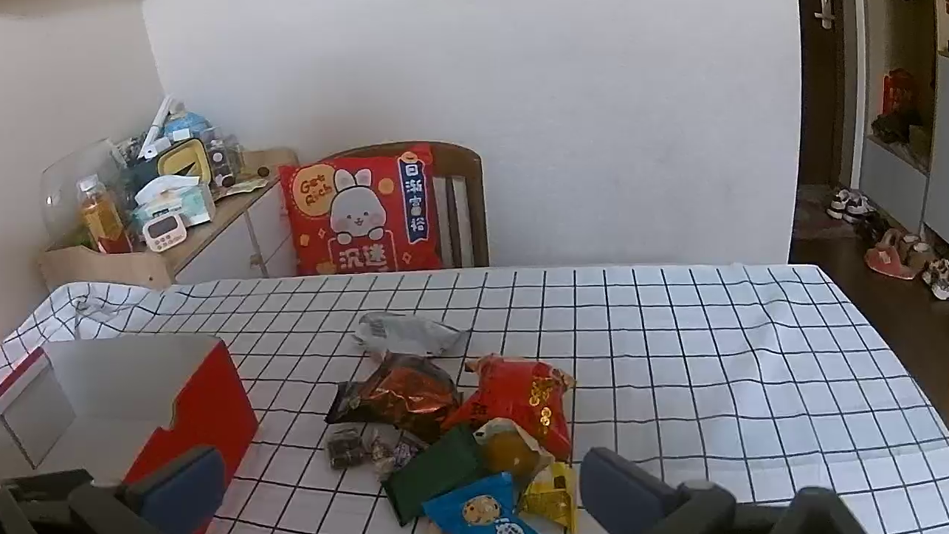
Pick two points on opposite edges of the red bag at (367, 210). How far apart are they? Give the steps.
Real size: about 34.6 cm
Opposite edges: (289, 218), (435, 205)
Size in pixels = sqrt((435 - 289)^2 + (218 - 205)^2) = 147 px
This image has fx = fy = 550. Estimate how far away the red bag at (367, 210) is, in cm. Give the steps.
Depth = focal length * real size / size in pixels = 550 * 34.6 / 147 = 129.5 cm
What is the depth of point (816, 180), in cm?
237.6
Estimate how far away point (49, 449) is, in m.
0.55
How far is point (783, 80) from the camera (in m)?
0.99
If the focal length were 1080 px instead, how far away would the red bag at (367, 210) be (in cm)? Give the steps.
Depth = focal length * real size / size in pixels = 1080 * 34.6 / 147 = 254.2 cm
